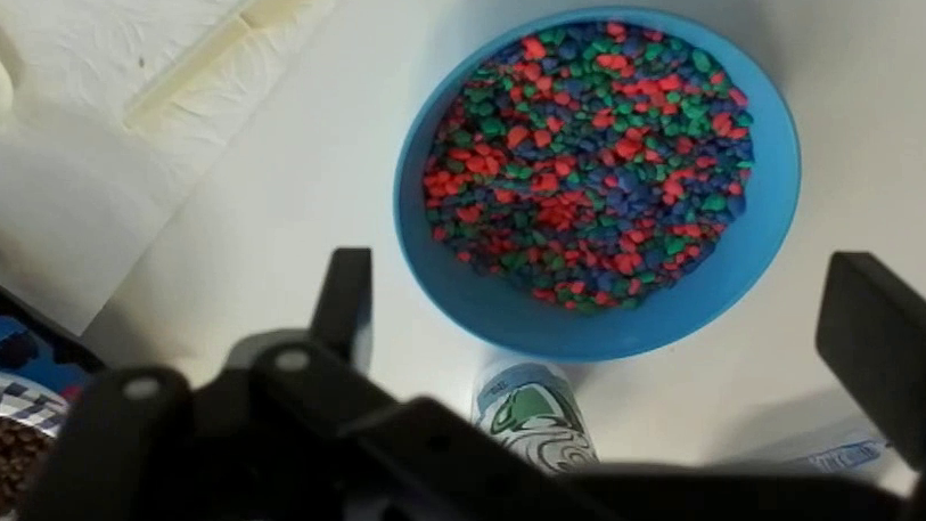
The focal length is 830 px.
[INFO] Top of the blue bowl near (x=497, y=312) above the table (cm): 5.8
